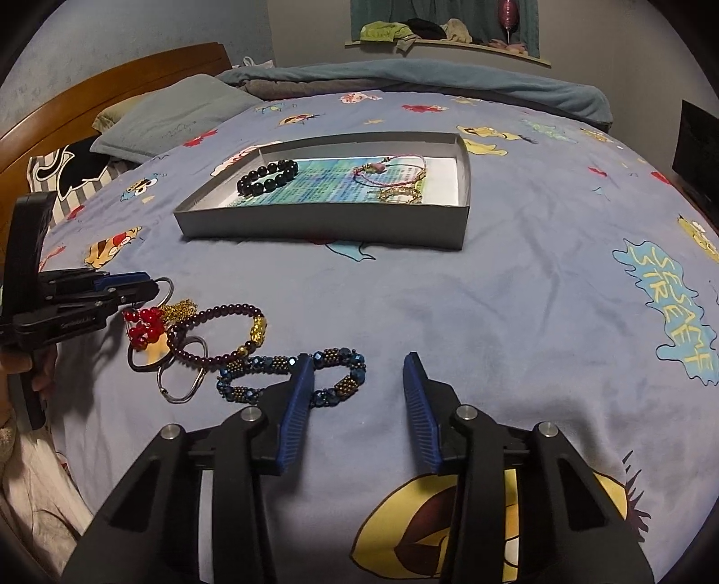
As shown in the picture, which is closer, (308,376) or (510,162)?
(308,376)

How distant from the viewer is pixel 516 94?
2.337 ft

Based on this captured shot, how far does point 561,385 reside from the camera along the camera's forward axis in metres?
0.101

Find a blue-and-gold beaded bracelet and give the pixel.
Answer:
[281,363]

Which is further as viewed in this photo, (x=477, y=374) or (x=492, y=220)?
(x=492, y=220)

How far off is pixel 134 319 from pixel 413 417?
204 mm

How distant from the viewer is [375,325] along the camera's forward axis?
14.5 cm

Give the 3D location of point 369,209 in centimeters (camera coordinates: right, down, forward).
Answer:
(1.0, -5.8, 18.4)

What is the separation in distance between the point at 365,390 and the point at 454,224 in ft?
0.397

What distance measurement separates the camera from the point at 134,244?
267 mm

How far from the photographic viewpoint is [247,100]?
3.066 feet

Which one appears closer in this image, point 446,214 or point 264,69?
point 446,214

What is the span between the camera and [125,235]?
0.958 feet

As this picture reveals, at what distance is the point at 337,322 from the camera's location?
150 mm

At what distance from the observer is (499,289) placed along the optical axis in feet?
0.499

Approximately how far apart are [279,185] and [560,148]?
1.661 ft

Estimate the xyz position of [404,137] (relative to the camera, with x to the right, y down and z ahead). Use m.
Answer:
(0.061, -0.196, 0.303)

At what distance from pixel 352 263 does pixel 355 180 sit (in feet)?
0.479
